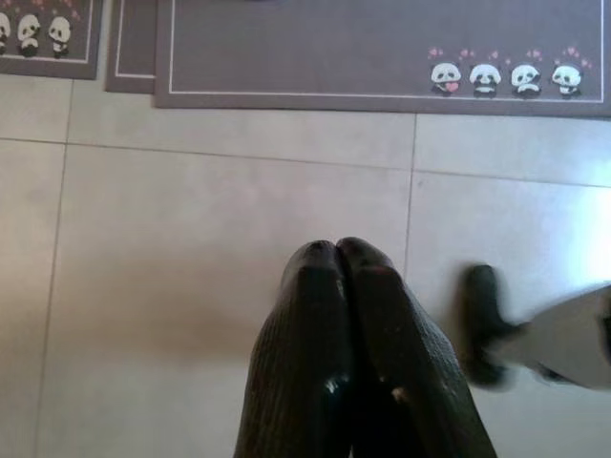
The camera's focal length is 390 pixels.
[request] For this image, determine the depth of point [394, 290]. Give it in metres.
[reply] about 0.068 metres
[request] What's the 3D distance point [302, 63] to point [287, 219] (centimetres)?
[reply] about 25.5 centimetres
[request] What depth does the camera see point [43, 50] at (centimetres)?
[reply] about 64.2 centimetres
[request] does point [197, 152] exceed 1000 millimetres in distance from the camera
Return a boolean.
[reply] false
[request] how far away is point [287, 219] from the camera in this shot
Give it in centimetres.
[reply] about 63.1 centimetres
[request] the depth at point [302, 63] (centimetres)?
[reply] about 62.9 centimetres
